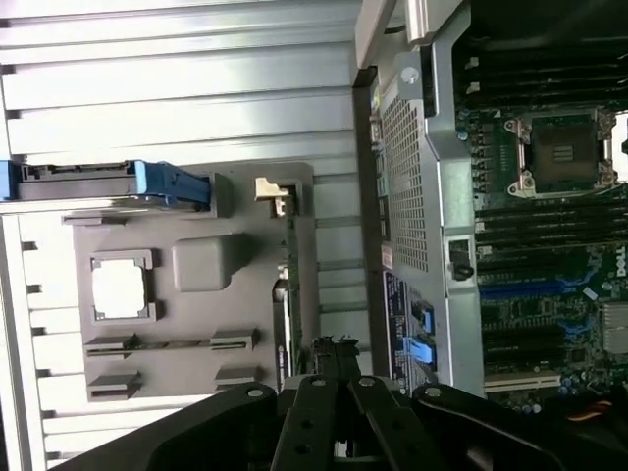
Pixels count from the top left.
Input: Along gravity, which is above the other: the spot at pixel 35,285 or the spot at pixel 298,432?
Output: the spot at pixel 298,432
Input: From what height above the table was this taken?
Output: approximately 35.3 cm
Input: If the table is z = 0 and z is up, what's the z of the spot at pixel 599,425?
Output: approximately 4.6 cm
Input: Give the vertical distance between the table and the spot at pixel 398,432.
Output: approximately 27.4 cm
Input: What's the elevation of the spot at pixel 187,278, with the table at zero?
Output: approximately 14.5 cm
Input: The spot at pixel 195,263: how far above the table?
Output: approximately 14.5 cm
